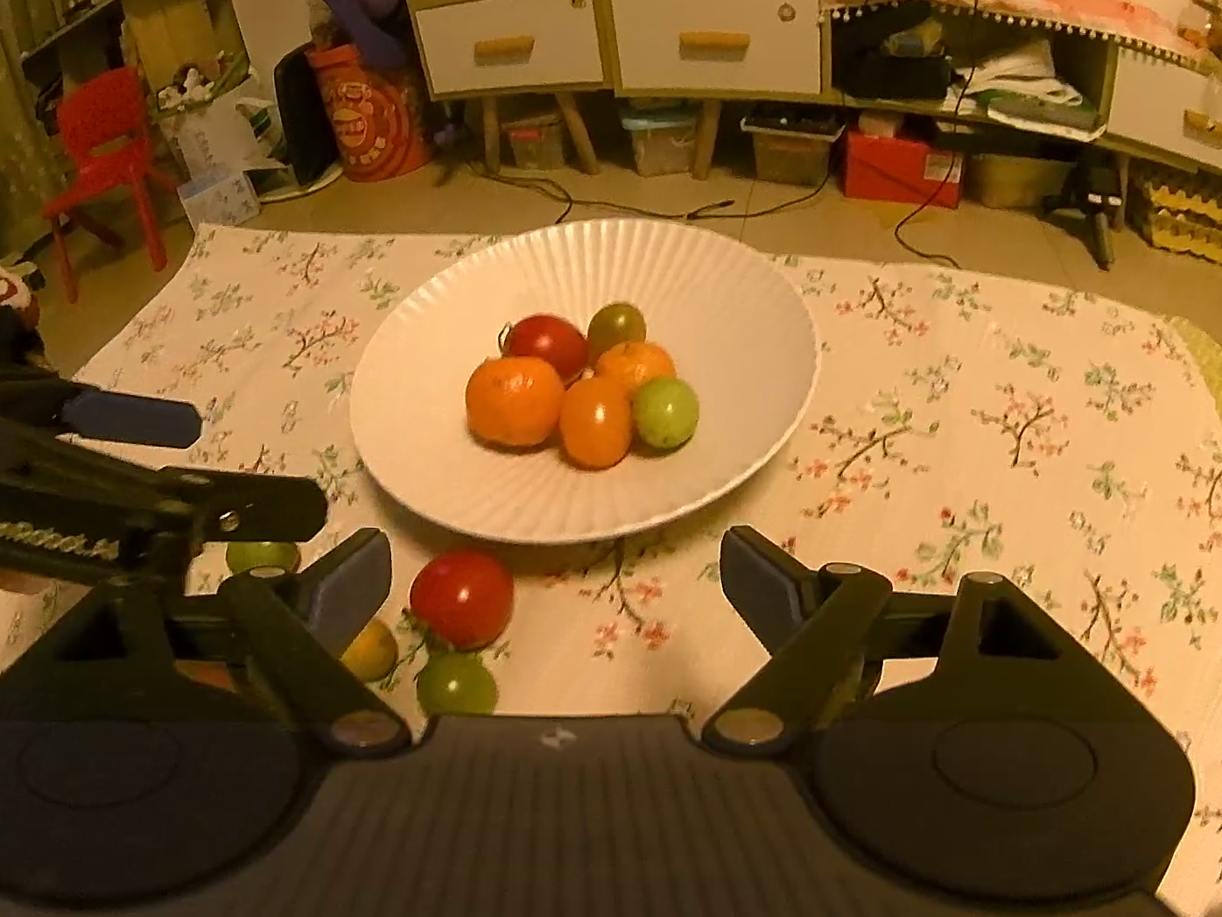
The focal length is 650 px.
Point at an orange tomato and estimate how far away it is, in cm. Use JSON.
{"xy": [596, 417], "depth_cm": 26.1}
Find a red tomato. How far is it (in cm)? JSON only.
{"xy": [460, 595], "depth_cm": 21.8}
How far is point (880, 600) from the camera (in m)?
0.083
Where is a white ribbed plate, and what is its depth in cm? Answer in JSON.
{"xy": [737, 330], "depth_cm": 30.0}
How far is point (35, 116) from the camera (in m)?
1.624
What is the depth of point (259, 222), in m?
1.444
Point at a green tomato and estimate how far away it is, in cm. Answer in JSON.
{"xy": [664, 405], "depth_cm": 25.2}
